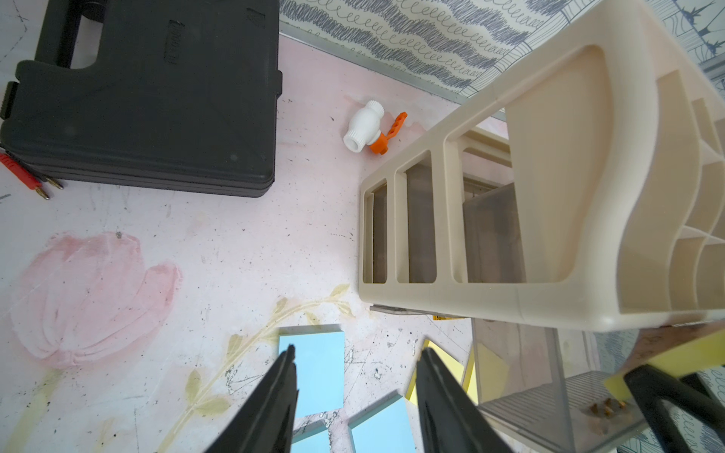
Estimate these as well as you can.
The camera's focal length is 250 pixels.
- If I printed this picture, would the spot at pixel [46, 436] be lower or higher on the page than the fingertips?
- Lower.
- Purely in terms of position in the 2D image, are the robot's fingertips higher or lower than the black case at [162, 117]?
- Lower.
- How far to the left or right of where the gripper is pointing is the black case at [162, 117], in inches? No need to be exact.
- Left 7in.
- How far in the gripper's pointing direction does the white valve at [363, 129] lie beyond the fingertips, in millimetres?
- 309mm.
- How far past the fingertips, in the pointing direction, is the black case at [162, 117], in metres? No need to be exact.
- 0.17m.
